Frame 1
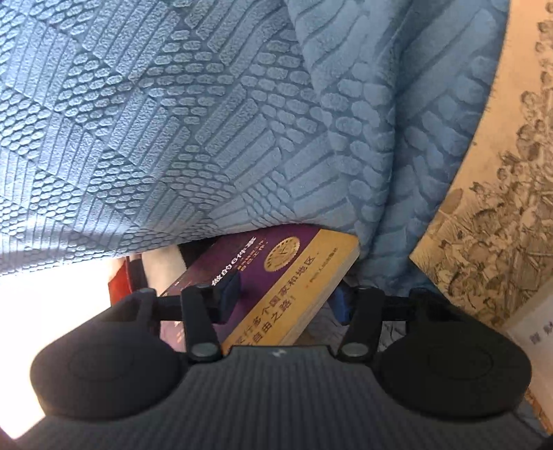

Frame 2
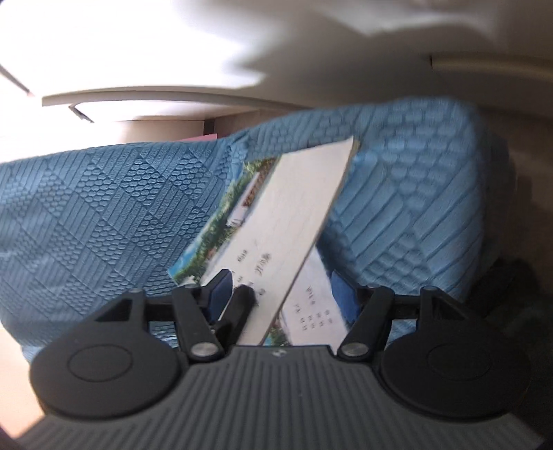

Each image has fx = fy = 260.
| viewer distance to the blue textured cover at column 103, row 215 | 319 millimeters. |
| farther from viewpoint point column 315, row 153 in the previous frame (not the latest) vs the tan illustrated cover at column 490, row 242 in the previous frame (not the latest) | Point column 315, row 153 in the previous frame (not the latest). |
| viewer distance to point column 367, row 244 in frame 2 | 181 millimeters. |
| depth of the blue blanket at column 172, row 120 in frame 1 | 171 millimeters. |
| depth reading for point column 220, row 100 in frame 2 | 452 millimeters. |
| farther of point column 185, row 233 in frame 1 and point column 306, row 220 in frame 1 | Point column 185, row 233 in frame 1. |
